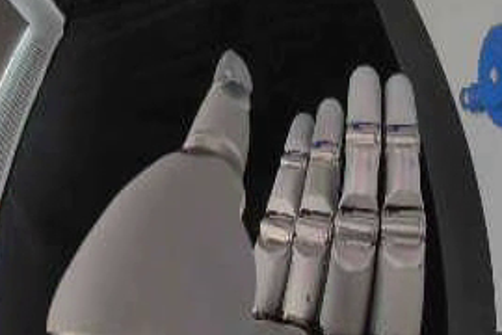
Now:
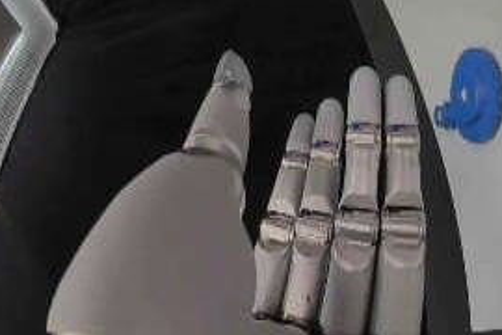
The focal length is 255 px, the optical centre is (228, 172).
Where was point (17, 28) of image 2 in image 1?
[24, 23]
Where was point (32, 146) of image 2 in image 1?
[42, 140]
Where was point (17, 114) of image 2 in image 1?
[27, 109]
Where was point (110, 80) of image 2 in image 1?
[119, 70]
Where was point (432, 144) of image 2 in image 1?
[457, 129]
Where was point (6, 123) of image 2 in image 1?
[16, 119]
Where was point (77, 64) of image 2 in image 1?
[85, 55]
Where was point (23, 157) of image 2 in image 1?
[33, 151]
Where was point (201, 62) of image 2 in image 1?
[209, 49]
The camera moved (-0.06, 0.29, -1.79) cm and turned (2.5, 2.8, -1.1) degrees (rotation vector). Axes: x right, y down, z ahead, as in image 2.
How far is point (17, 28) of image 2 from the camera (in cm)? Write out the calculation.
Match in image 1: (24, 23)
Lens distortion: too large to triangulate
Depth by eye ≈ 132.4 cm
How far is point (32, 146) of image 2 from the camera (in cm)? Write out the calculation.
Match in image 1: (42, 140)
Lens distortion: too large to triangulate
Depth by eye ≈ 114.6 cm
